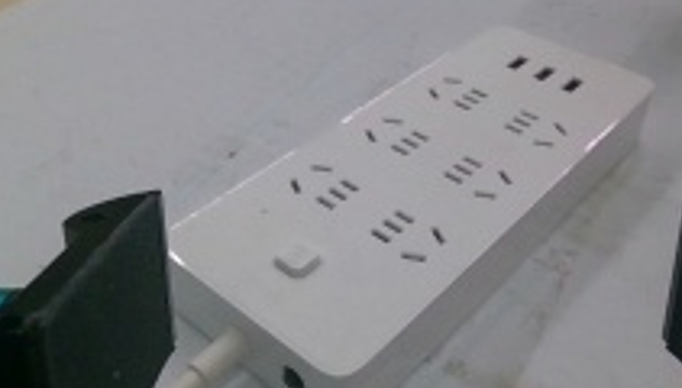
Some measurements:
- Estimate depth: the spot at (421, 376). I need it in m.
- ~0.228 metres
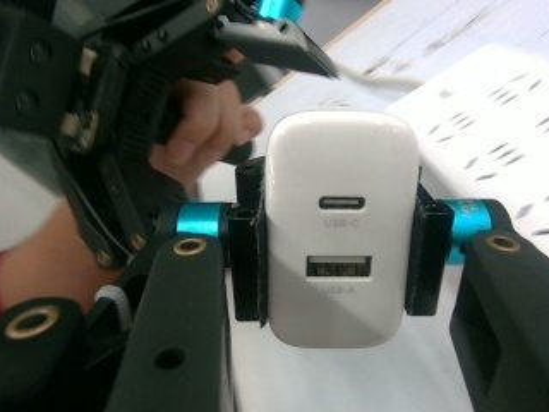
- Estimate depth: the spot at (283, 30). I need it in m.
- ~0.126 metres
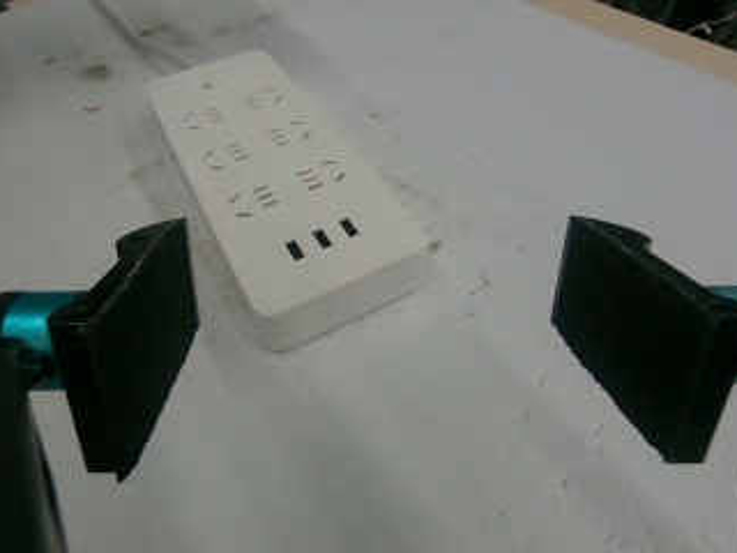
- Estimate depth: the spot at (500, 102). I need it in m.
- ~0.350 metres
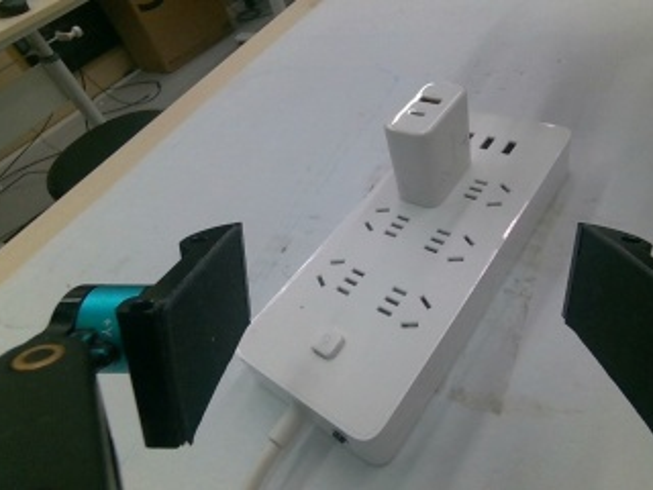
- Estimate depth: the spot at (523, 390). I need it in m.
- ~0.190 metres
